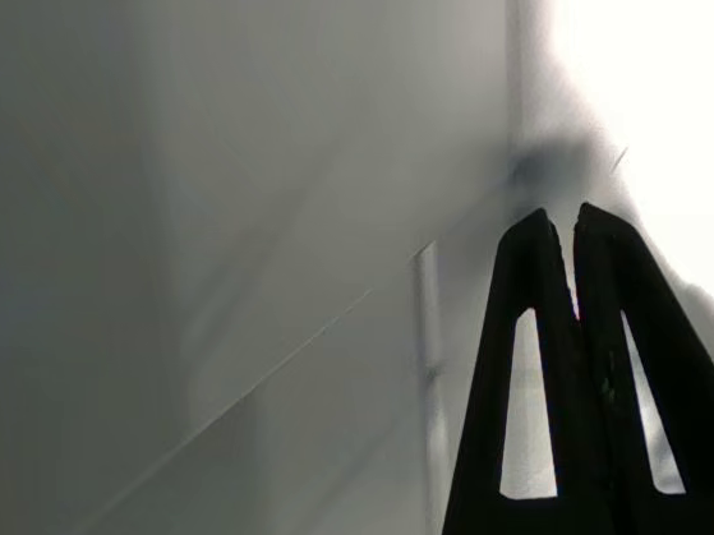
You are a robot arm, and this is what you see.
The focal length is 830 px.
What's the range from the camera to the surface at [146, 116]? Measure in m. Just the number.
0.246

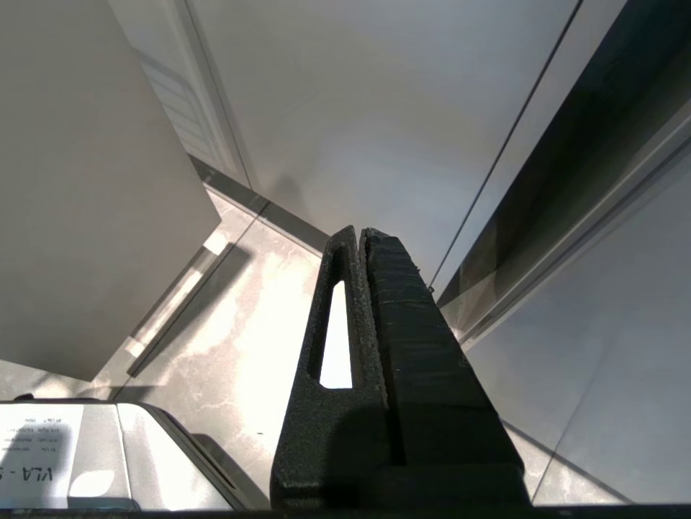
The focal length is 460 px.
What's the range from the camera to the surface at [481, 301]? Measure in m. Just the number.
0.513

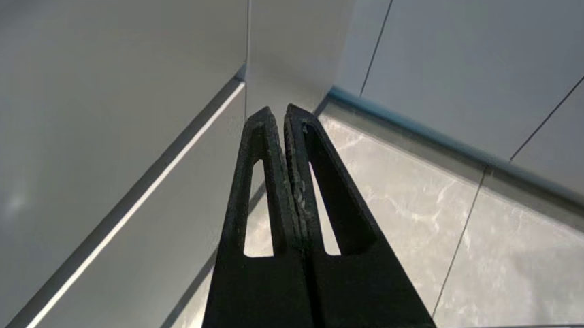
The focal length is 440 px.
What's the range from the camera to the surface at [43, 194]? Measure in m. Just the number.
0.293

